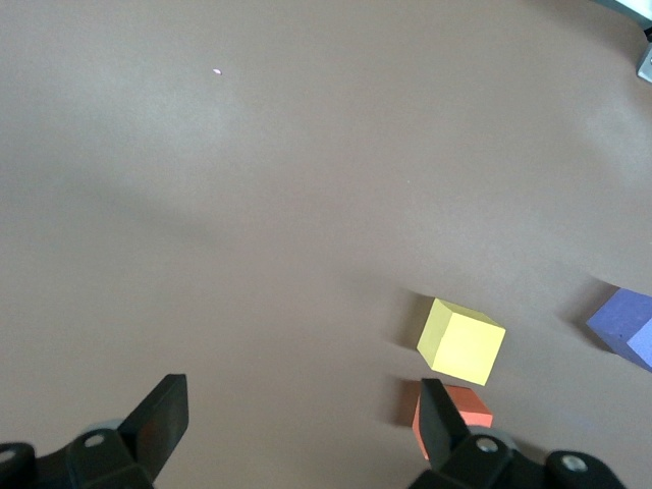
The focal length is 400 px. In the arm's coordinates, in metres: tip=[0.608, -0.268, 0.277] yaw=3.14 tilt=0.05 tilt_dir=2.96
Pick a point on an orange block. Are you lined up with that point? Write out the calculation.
Orange block: at (476, 415)
Spot straight below the gripper: (309, 280)
Error right in the image ~ 0.171 m
Error up in the image ~ -0.138 m
Image right, in the arm's axes = (cos(yaw), sin(yaw)) = (cos(3.14), sin(3.14)) = (-1.000, 0.002)
Image up, in the arm's axes = (-sin(yaw), cos(yaw)) = (-0.002, -1.000)
Move = error right * image right + error up * image up = 0.171 * (-1.000, 0.002) + (-0.138) * (-0.002, -1.000) = (-0.171, 0.138) m
Target = tip + move = (0.608, -0.268) + (-0.171, 0.138) = (0.437, -0.130) m
Distance to move = sqrt((-0.171)**2 + 0.138**2) = 0.220 m
Lined up (within 0.02 m)? 0.220 >= 0.02, so no
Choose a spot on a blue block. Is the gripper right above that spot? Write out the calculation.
Blue block: at (623, 321)
Spot straight below the gripper: (309, 280)
Error right in the image ~ 0.341 m
Error up in the image ~ -0.049 m
Image right, in the arm's axes = (cos(yaw), sin(yaw)) = (cos(3.14), sin(3.14)) = (-1.000, 0.002)
Image up, in the arm's axes = (-sin(yaw), cos(yaw)) = (-0.002, -1.000)
Move = error right * image right + error up * image up = 0.341 * (-1.000, 0.002) + (-0.049) * (-0.002, -1.000) = (-0.341, 0.050) m
Target = tip + move = (0.608, -0.268) + (-0.341, 0.050) = (0.267, -0.218) m
Distance to move = sqrt((-0.341)**2 + 0.050**2) = 0.345 m
Lined up (within 0.02 m)? 0.345 >= 0.02, so no
